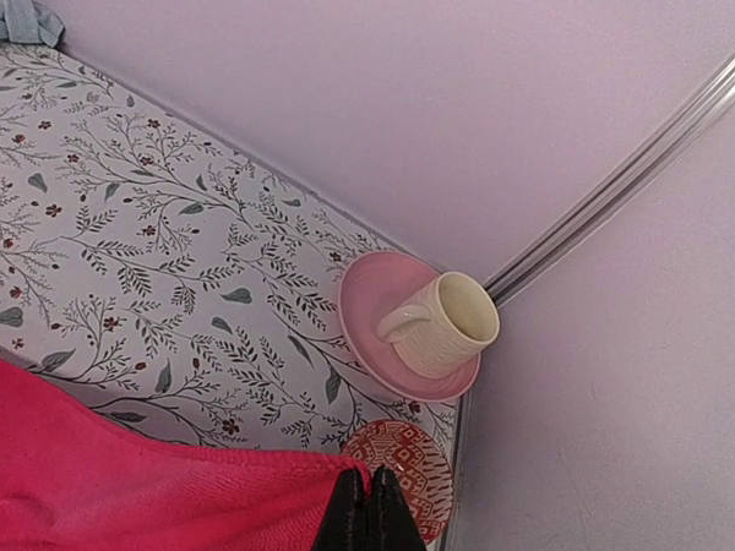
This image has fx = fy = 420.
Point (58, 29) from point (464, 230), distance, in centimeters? Estimated: 69.5cm.
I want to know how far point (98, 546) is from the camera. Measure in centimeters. Around 19.6cm.
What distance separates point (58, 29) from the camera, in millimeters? 436mm or so.
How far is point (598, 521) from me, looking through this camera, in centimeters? Maybe 27.1cm.
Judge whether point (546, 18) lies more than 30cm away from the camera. Yes
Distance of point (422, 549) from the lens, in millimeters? Roughly 60mm.
